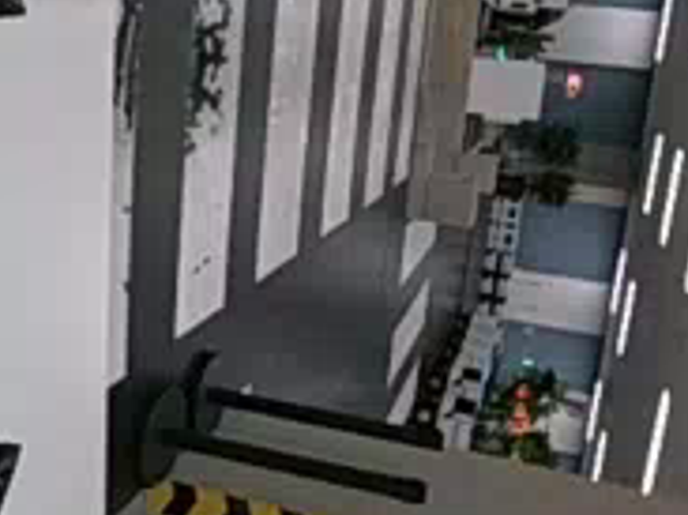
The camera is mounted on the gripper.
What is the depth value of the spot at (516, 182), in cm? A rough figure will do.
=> I'd estimate 1372 centimetres.
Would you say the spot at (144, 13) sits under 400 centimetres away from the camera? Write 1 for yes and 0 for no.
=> 1
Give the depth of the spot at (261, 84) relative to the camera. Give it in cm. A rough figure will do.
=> It's 308 centimetres away.
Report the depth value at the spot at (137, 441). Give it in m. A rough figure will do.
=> Somewhere near 2.54 metres.
